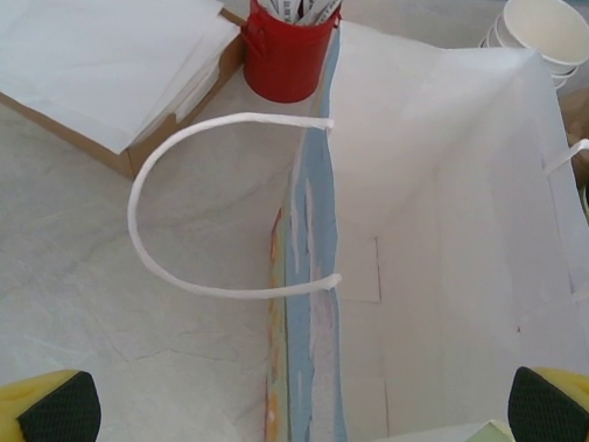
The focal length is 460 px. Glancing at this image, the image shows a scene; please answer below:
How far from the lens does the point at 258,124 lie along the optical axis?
1.692ft

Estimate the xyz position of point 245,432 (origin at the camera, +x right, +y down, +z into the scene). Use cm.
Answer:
(-4.1, 17.7, 38.4)

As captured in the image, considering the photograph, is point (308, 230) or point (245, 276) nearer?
point (308, 230)

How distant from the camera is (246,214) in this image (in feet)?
1.53

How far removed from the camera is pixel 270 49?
46.4cm

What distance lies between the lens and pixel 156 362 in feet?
1.29

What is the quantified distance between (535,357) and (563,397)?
16.6 cm

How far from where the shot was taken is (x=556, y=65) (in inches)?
15.38

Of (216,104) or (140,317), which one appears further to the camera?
(216,104)

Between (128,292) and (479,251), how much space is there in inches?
11.83

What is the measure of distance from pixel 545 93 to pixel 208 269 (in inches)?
12.37

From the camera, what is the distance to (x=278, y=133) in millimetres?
515

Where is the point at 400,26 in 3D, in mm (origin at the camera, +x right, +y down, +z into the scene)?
(146, -268, 625)

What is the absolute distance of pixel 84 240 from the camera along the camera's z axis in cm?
42.8

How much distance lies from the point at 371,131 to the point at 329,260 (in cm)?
14.5

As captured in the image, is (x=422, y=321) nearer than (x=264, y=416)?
Yes

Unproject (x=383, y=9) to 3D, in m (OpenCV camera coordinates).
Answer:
(0.124, -0.294, 0.633)

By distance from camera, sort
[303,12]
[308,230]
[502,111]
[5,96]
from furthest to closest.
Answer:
1. [303,12]
2. [5,96]
3. [502,111]
4. [308,230]

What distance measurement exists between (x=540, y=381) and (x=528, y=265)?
0.17 meters

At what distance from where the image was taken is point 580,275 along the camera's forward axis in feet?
0.65

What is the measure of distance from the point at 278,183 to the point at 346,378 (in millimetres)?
207

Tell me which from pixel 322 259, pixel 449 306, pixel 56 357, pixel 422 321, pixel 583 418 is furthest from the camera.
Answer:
pixel 56 357

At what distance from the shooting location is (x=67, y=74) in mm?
426
